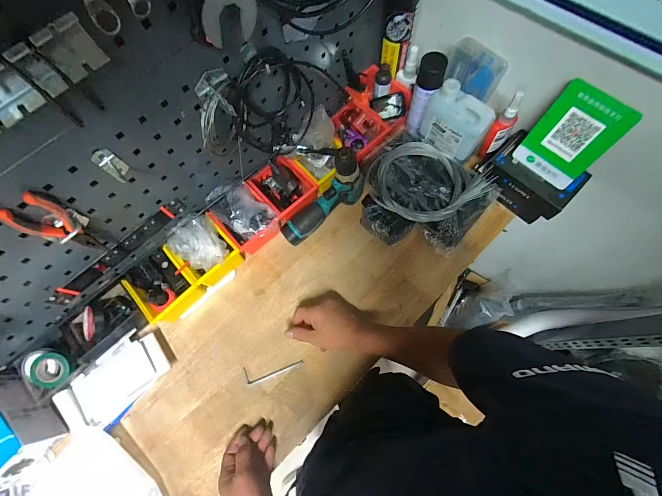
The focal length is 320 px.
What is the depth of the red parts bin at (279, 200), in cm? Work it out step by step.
Opposite edges: (259, 200), (302, 167)
Physical span ≈ 12.2 cm
Apparent span = √((302 - 259)² + (200 - 167)²) = 54 px
Depth = focal length · physical span / apparent span = 320 · 12.2 / 54 = 72.3 cm
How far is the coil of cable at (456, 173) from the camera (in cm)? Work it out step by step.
Opposite edges: (368, 175), (494, 187)
Physical span ≈ 25.9 cm
Apparent span = √((494 - 368)² + (187 - 175)²) = 127 px
Depth = focal length · physical span / apparent span = 320 · 25.9 / 127 = 65.3 cm
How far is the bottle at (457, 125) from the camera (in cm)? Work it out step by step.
Opposite edges: (458, 81), (423, 142)
Physical span ≈ 13.5 cm
Apparent span = √((458 - 423)² + (142 - 81)²) = 70 px
Depth = focal length · physical span / apparent span = 320 · 13.5 / 70 = 61.7 cm
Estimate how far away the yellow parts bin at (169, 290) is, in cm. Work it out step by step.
Opposite edges: (140, 262), (186, 312)
Physical span ≈ 13.8 cm
Apparent span = √((186 - 140)² + (312 - 262)²) = 68 px
Depth = focal length · physical span / apparent span = 320 · 13.8 / 68 = 64.9 cm
